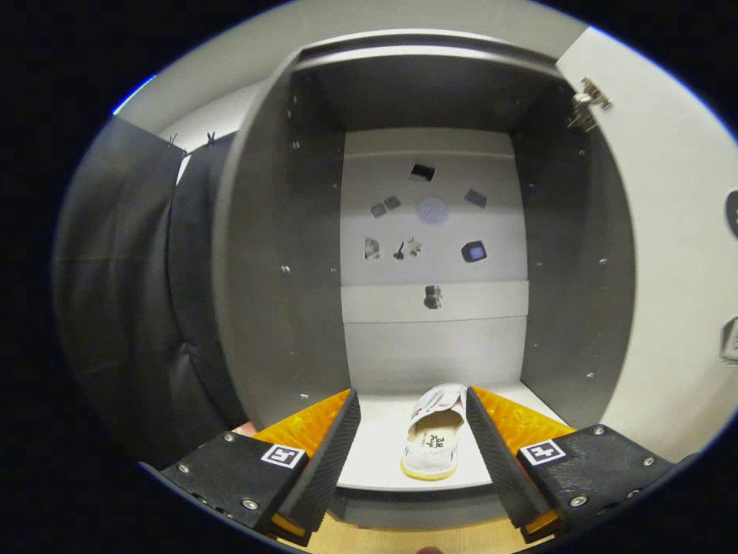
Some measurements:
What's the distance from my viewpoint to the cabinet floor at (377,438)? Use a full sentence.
The camera sees the cabinet floor at (377,438) at a depth of 0.282 m.

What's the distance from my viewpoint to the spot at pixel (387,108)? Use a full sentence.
The camera sees the spot at pixel (387,108) at a depth of 0.348 m.

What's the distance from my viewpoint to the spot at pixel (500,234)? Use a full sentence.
The camera sees the spot at pixel (500,234) at a depth of 0.403 m.

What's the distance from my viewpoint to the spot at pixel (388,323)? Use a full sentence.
The camera sees the spot at pixel (388,323) at a depth of 0.429 m.

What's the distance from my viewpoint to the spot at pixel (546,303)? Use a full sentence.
The camera sees the spot at pixel (546,303) at a depth of 0.323 m.

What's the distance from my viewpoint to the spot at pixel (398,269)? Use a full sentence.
The camera sees the spot at pixel (398,269) at a depth of 0.429 m.

